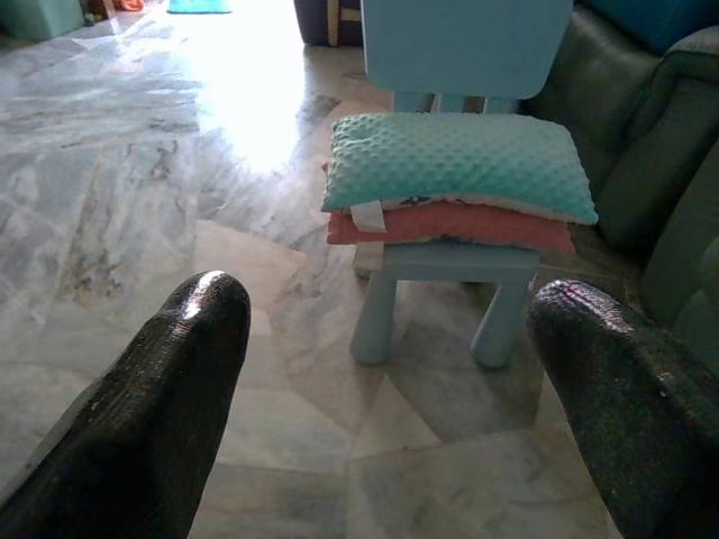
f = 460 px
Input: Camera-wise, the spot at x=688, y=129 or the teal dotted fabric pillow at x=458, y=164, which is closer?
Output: The teal dotted fabric pillow at x=458, y=164
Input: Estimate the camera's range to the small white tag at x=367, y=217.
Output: 73.3 cm
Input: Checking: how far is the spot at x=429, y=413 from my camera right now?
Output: 92.2 cm
